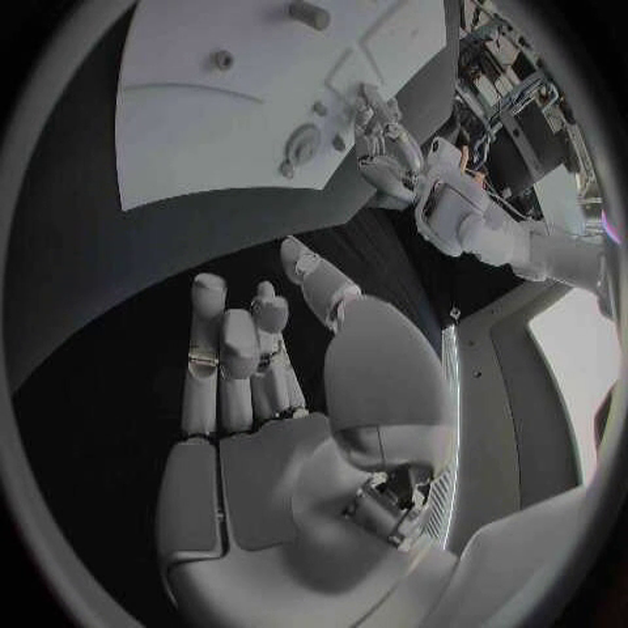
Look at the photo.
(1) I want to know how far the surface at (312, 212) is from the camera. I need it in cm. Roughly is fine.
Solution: around 47 cm
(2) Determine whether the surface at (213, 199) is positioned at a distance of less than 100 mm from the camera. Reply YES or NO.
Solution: NO
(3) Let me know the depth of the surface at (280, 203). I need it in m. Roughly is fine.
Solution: around 0.33 m
